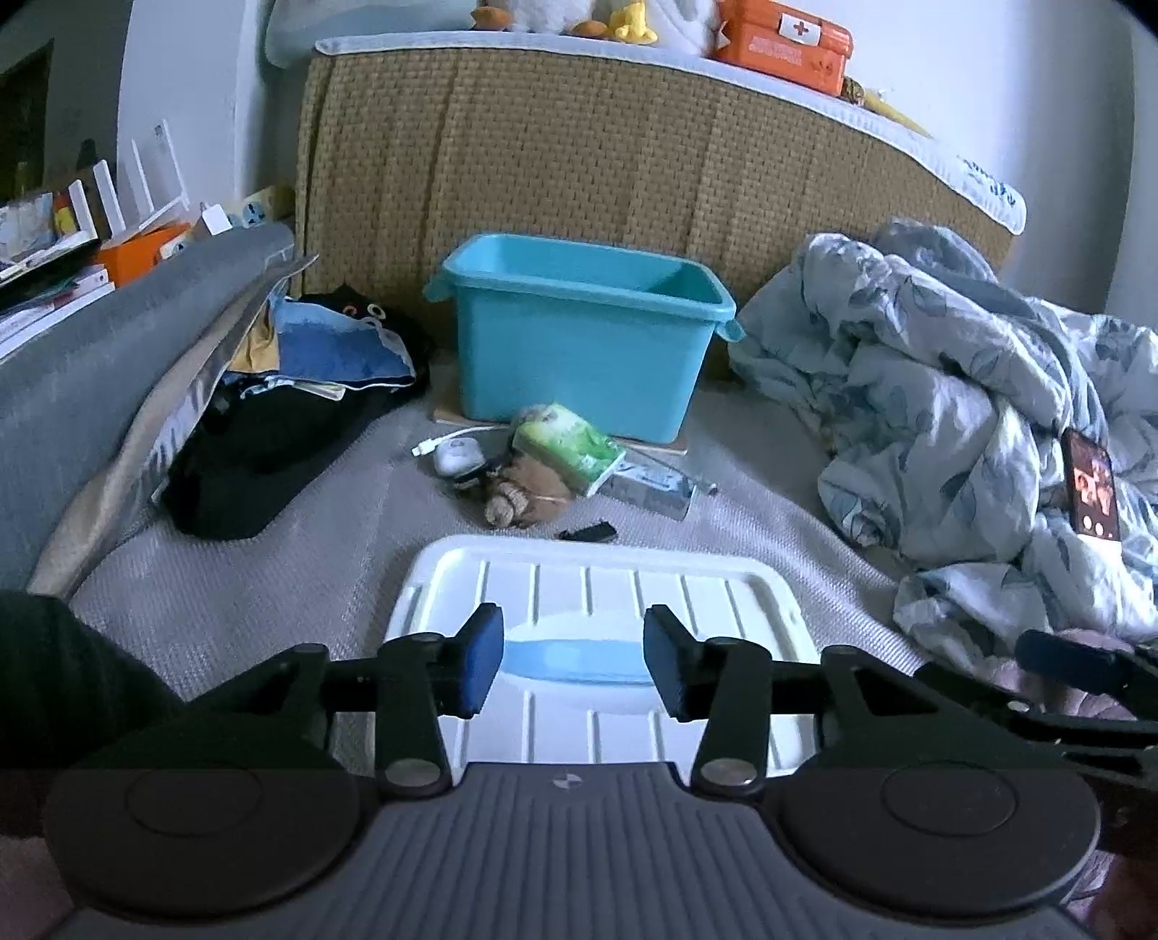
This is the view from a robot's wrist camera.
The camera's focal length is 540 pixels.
1. What width must the gripper clear to close on the brown plush toy at <525, 494>? In centimetres, please. Roughly is fine. Answer in JSON.
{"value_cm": 6}
2. Guess how far the brown plush toy at <525, 494> is from the lens. In centimetres, please. Roughly is fine. Answer in JSON.
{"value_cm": 39}
3. Along the viewing direction, how far away is the teal bin? In centimetres, please. Roughly is fine. Answer in JSON.
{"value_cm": 45}
